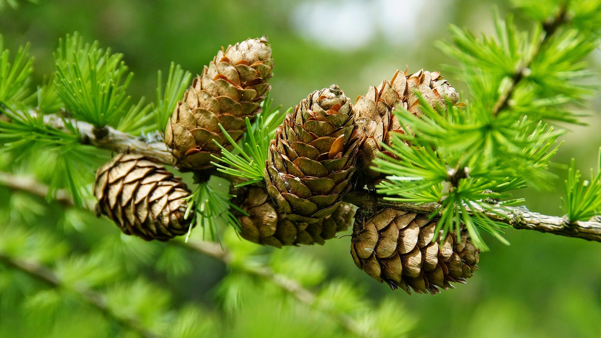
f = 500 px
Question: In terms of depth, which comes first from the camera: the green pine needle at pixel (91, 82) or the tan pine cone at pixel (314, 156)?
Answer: The tan pine cone.

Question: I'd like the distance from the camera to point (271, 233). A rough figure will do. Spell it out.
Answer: One hundred thirty millimetres.

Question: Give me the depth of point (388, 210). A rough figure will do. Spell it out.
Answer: One hundred twenty-three millimetres.

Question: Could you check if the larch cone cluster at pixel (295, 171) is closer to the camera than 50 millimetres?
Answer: Nope.

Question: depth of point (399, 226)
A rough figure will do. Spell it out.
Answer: One hundred eighteen millimetres.

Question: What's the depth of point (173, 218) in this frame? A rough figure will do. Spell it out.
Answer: One hundred twenty-five millimetres.

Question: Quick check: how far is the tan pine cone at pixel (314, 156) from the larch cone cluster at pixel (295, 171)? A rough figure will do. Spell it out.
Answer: Six millimetres.

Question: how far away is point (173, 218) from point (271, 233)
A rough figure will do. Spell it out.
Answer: Twenty-five millimetres.

